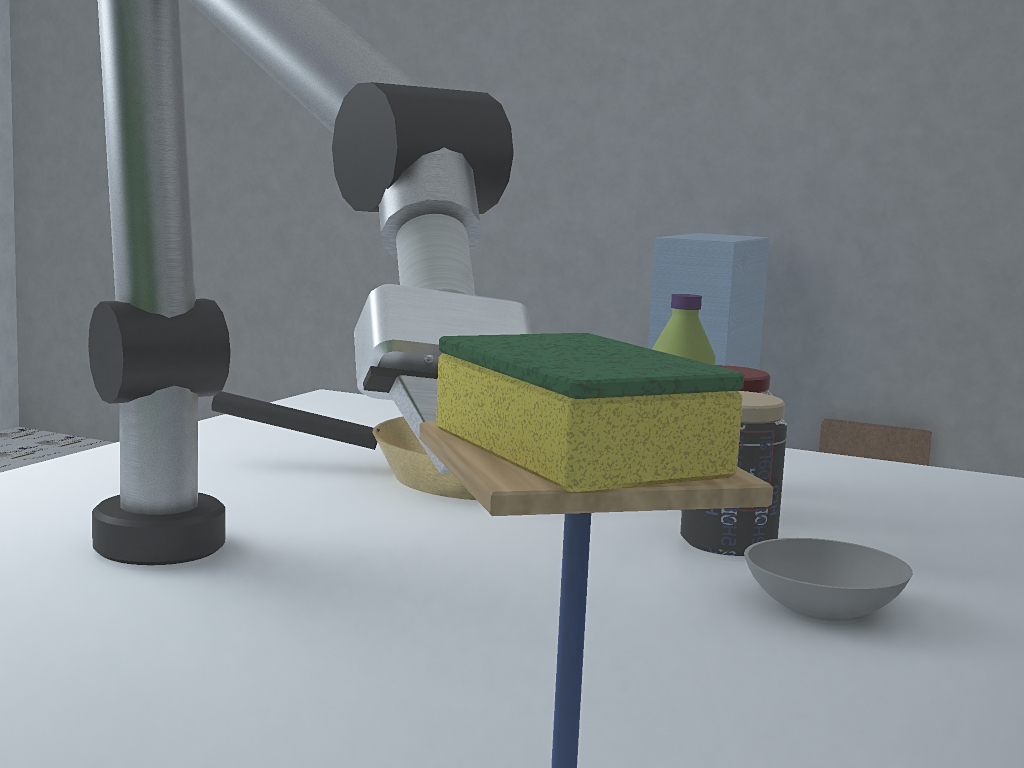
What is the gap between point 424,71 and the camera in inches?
158.11

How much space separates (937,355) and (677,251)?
0.90 m

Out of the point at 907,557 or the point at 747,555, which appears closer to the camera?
the point at 747,555

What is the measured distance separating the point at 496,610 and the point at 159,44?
0.49m

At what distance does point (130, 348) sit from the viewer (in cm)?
92.1

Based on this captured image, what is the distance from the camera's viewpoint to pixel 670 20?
366.1cm

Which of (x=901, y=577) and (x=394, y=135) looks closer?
(x=394, y=135)

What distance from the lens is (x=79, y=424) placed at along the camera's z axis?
4.84 m

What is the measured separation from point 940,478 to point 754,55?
246.0 cm

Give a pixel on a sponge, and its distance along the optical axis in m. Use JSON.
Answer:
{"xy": [590, 409], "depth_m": 0.391}

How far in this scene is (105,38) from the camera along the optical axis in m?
0.94

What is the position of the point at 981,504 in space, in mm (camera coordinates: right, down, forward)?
(475, 122, 1255)

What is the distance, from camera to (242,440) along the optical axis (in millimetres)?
1395

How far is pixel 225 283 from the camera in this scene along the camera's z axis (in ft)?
14.62

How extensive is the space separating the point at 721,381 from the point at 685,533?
0.67m

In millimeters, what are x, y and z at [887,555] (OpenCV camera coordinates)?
(287, 131, 947)

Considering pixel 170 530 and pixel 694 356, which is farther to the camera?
pixel 694 356

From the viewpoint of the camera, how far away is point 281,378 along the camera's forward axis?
14.472 ft
